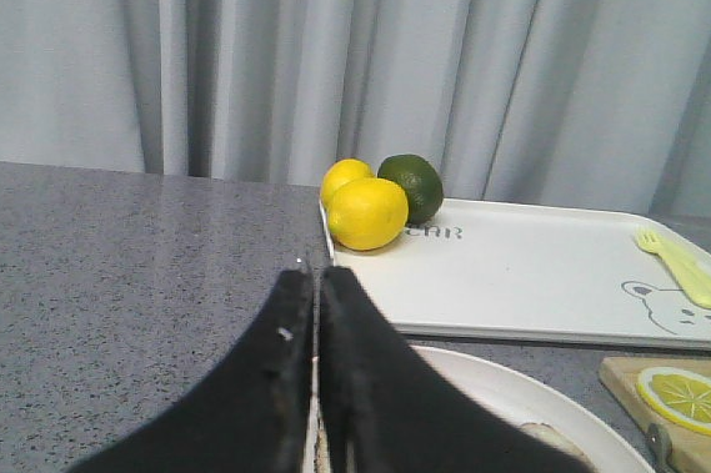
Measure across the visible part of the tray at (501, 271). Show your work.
Physical size ≈ 31.3 cm
Edges: (333, 261), (673, 279)
Size in pixels = sqrt((673 - 333)^2 + (279 - 261)^2) = 340 px
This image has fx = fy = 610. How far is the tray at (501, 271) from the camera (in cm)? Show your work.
Distance = focal length * physical size / size in pixels = 610 * 31.3 / 340 = 56.2 cm
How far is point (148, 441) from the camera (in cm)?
6.2
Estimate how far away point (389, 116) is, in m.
0.727
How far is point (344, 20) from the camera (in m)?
0.683
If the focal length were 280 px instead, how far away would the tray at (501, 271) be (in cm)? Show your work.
Distance = focal length * physical size / size in pixels = 280 * 31.3 / 340 = 25.8 cm
